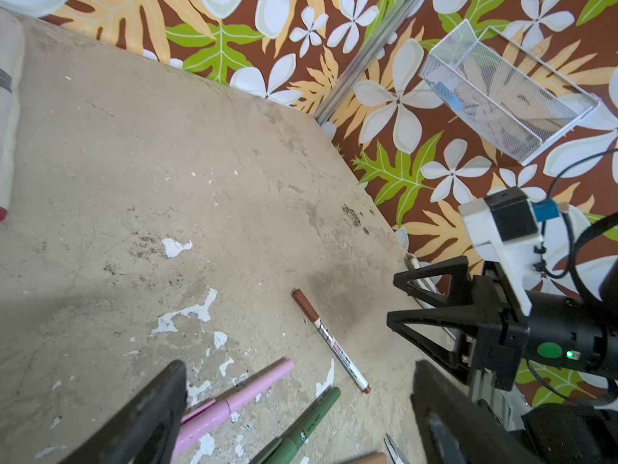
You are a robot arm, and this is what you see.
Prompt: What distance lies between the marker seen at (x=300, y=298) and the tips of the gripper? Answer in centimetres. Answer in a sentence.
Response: The marker seen at (x=300, y=298) sits 23 centimetres from the gripper's fingertips.

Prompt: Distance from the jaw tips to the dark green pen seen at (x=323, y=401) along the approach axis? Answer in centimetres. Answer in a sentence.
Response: For the fingertips to be even with the dark green pen seen at (x=323, y=401), the arm must advance 10 centimetres.

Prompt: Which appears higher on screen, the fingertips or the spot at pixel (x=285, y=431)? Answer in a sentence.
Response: The fingertips are higher in the image.

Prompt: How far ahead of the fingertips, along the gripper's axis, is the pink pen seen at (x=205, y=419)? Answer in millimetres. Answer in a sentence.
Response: The forward offset of the pink pen seen at (x=205, y=419) from the gripper's fingertips along the gripper's pointing direction is 51 millimetres.

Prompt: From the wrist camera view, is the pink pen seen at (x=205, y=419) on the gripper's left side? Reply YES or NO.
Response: YES

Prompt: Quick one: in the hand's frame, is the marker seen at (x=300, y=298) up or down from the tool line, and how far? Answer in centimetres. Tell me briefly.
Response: You'd move 13 centimetres down.

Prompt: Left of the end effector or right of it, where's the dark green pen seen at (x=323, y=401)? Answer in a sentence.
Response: For alignment with the dark green pen seen at (x=323, y=401), the direction of travel is right.

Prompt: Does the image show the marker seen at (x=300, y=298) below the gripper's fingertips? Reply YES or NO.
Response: NO.

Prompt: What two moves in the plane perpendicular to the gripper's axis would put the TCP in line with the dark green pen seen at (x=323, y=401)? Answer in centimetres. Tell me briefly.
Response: You'd move 2 centimetres to the right and 18 centimetres down.

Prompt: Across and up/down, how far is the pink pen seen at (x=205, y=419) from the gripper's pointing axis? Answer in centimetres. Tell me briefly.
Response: Shift 7 centimetres to the left and 12 centimetres down.

